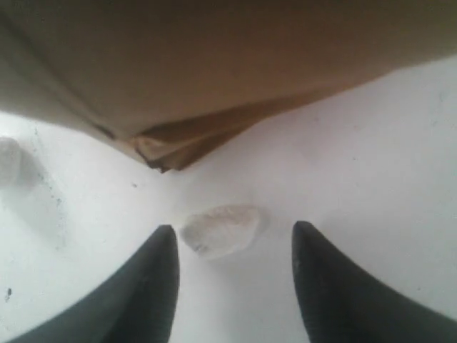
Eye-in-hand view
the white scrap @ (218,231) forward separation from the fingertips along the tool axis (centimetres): 1.8
